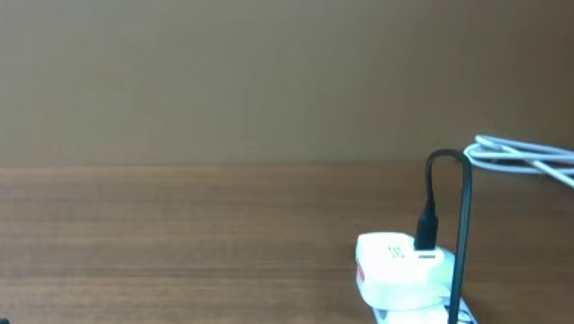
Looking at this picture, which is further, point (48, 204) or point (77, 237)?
point (48, 204)

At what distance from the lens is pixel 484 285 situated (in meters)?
0.431

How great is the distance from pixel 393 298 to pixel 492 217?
9.43 inches

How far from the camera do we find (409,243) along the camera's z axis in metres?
0.379

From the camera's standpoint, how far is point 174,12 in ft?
1.868

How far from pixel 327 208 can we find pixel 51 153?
359mm

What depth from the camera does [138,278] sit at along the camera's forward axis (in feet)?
1.367

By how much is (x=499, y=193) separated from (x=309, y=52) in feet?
0.921

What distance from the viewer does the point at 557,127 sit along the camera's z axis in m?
0.691

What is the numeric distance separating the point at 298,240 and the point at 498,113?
1.165 feet

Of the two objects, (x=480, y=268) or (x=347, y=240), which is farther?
(x=347, y=240)

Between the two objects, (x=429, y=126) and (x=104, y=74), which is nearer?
(x=104, y=74)

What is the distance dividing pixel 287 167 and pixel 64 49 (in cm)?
30.7

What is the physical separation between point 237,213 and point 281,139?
0.154 meters

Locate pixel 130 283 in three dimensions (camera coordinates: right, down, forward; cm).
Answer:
(-13.3, 10.3, 41.0)

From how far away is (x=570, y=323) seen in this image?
1.285 feet

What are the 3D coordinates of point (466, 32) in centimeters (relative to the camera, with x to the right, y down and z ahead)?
(21.8, -15.8, 62.2)

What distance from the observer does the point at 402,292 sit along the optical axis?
35.2 centimetres

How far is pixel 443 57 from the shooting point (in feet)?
2.070

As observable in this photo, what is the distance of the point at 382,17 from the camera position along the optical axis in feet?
1.975

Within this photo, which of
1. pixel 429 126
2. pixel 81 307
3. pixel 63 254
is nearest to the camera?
pixel 81 307

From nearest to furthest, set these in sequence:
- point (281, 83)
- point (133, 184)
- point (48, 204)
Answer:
point (48, 204)
point (133, 184)
point (281, 83)

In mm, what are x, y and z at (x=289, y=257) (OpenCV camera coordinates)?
(1, 88, 456)
